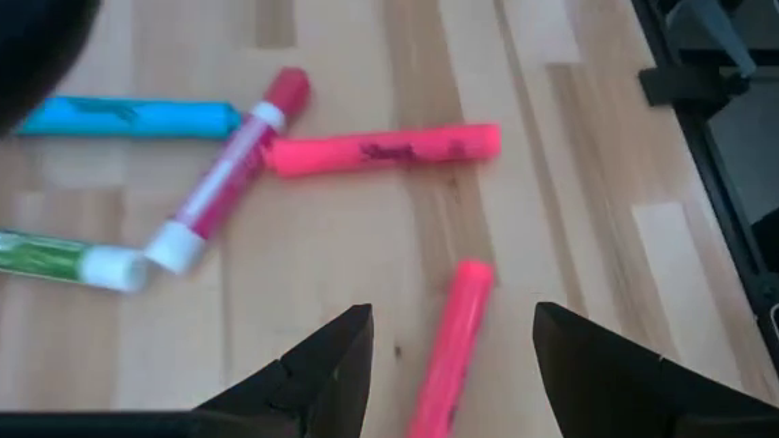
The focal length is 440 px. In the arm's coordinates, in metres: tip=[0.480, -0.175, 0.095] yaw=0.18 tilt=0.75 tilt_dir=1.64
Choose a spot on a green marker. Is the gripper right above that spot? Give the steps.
Green marker: pixel (55, 259)
Where the gripper would land: (417, 375)
Offset right in the image ≈ -0.155 m
Offset up in the image ≈ 0.041 m
Image right, in the arm's axes = (cos(yaw), sin(yaw)) = (cos(0.18), sin(0.18)) = (0.984, 0.179)
Image up, in the arm's axes = (-sin(yaw), cos(yaw)) = (-0.179, 0.984)
Move = offset right · image right + offset up · image up = -0.155 · (0.984, 0.179) + 0.041 · (-0.179, 0.984) = (-0.160, 0.013) m
Target = tip + move = (0.480, -0.175) + (-0.160, 0.013) = (0.320, -0.162) m
Distance to move = √((-0.160)² + 0.013²) = 0.161 m
Lined up (within 0.02 m)? 0.161 ≥ 0.02, so no
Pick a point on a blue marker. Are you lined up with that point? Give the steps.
Blue marker: pixel (123, 119)
Where the gripper would land: (417, 375)
Offset right in the image ≈ -0.143 m
Offset up in the image ≈ 0.112 m
Image right, in the arm's axes = (cos(yaw), sin(yaw)) = (cos(0.18), sin(0.18)) = (0.984, 0.179)
Image up, in the arm's axes = (-sin(yaw), cos(yaw)) = (-0.179, 0.984)
Move = offset right · image right + offset up · image up = -0.143 · (0.984, 0.179) + 0.112 · (-0.179, 0.984) = (-0.161, 0.085) m
Target = tip + move = (0.480, -0.175) + (-0.161, 0.085) = (0.319, -0.090) m
Distance to move = √((-0.161)² + 0.085²) = 0.182 m
Lined up (within 0.02 m)? 0.182 ≥ 0.02, so no
